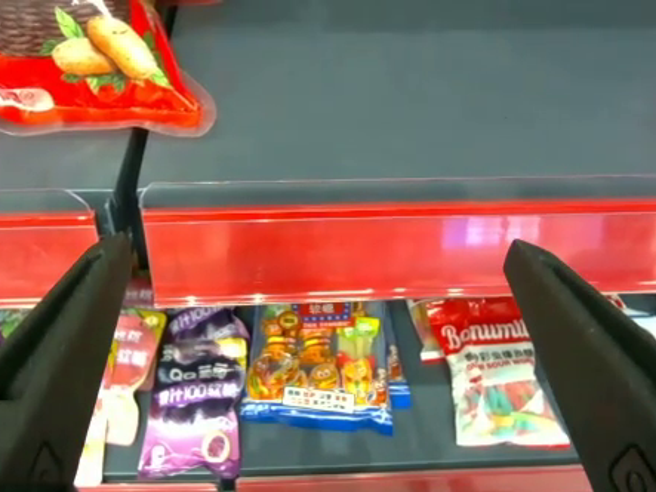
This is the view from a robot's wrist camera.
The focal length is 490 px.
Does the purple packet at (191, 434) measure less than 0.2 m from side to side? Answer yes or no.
Yes
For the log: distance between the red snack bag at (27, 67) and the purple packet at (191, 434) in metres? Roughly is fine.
0.38 m
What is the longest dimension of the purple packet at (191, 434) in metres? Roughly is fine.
0.13 m
